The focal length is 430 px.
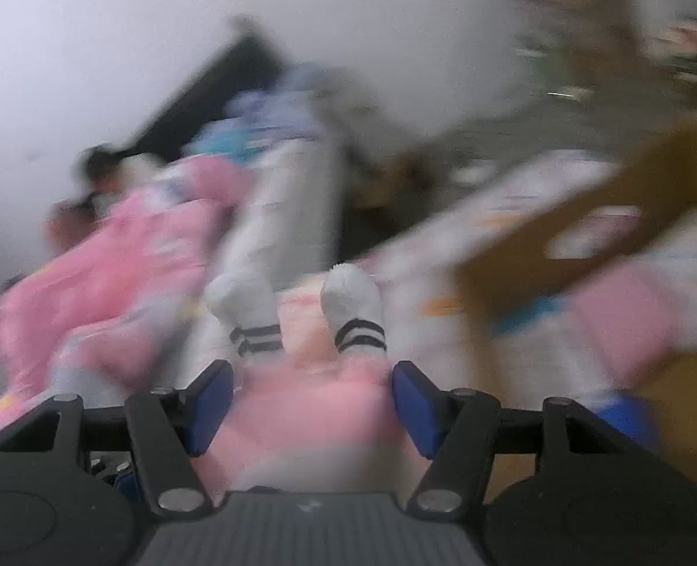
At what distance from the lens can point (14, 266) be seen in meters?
2.675

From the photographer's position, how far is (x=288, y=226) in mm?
1075

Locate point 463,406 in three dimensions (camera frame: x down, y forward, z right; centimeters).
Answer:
(2.7, 9.0, 2.5)

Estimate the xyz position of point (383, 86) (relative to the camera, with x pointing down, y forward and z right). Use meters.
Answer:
(-0.851, 1.782, 0.166)

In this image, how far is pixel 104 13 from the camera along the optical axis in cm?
154.6

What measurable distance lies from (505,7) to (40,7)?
2.212m

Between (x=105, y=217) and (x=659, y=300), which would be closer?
(x=659, y=300)

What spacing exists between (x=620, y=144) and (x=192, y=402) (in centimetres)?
146.8

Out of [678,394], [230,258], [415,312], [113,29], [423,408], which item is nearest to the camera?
[423,408]

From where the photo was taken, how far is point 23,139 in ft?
6.469

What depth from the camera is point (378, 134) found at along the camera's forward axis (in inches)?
75.97

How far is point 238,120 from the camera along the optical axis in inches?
70.39

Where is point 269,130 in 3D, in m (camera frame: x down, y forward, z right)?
(-0.580, 1.586, -0.296)

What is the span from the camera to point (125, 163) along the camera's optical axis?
191.6 centimetres

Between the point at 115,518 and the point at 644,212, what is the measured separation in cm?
44.3

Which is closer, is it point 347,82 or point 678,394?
point 678,394

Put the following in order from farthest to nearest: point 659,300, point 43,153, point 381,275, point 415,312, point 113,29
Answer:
point 43,153, point 113,29, point 381,275, point 415,312, point 659,300

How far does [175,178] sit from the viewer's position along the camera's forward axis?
1209mm

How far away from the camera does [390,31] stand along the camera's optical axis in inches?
63.53

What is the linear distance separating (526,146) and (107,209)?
2.006 meters

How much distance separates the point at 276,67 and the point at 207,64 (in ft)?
1.111

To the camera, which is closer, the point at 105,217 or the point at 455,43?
the point at 455,43

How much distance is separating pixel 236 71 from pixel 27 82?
4.187 ft
